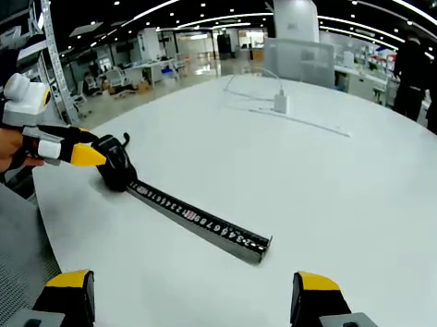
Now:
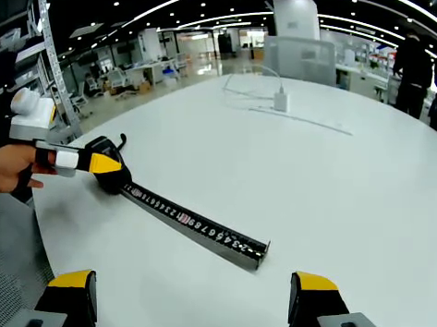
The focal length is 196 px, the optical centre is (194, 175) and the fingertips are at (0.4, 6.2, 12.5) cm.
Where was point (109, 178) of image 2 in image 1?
[114, 176]
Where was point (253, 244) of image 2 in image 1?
[256, 238]
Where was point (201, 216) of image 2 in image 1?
[207, 213]
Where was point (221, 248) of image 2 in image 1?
[225, 243]
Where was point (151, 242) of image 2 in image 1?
[158, 237]
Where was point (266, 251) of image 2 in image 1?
[268, 245]
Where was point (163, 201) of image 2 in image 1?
[168, 199]
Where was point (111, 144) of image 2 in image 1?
[117, 143]
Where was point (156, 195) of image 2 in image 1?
[162, 192]
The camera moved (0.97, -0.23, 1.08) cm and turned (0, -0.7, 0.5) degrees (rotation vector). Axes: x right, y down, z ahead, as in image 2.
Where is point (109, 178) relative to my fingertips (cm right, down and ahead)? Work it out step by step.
Match in image 1: (114, 176)
Lens distortion: small
Without the rotation = (114, 176) rotated by (0, 0.7, -0.5) degrees = (117, 177)
Disparity in x = 117 - 109 = 8 px, too small to triangulate
Depth ≈ 29.3 cm
Right of the camera ≈ -13.5 cm
Down from the camera ≈ 0.5 cm
From the fingertips = (right, down, depth) - fingertips = (-13.5, 0.5, 29.3) - (0.4, 6.2, 12.5) = (-13.9, -5.7, 16.8) cm
Between the fingers? no
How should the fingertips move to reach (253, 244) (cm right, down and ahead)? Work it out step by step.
Match in image 1: (256, 238)
Lens distortion: small
Without the rotation = (256, 238) rotated by (0, 0.7, -0.5) degrees = (259, 238)
Disparity in x = 259 - 253 = 6 px, too small to triangulate
Depth ≈ 18.5 cm
Right of the camera ≈ 6.0 cm
Down from the camera ≈ 7.0 cm
From the fingertips = (right, down, depth) - fingertips = (6.0, 7.0, 18.5) - (0.4, 6.2, 12.5) = (5.6, 0.8, 6.0) cm
Between the fingers? no
